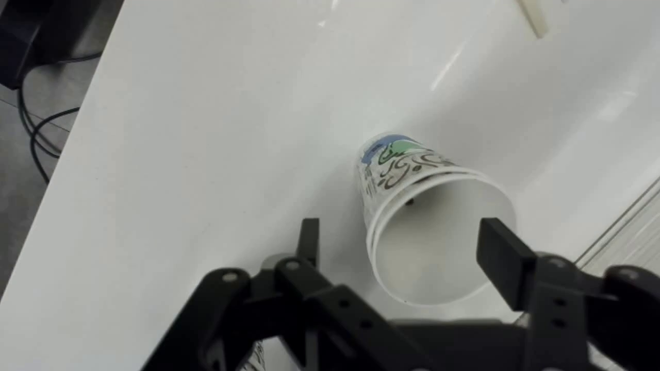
The spot at (165,82) is how far from the camera? Measure in centimetres.
Answer:
roughly 27.5 cm
For this image, is the camera closer to the spot at (274,257) or not, when compared with the spot at (514,336)? Answer yes or no.
Answer:
no
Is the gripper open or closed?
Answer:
The gripper is open, with its two fingers spread apart.
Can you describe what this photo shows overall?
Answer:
A black gripper reaches over a glossy white surface where a white paper cup with a blue, green and dark printed pattern lies on its side. The cup's open end faces the gripper, between its two fingers. Black cables lie on a grey floor at the upper left.
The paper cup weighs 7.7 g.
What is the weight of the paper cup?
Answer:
7.7 g
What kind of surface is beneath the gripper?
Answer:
A glossy white surface
how far away is the point at (399,167) from the camera in this shot
Measure in centimetres.
Answer:
roughly 24.1 cm
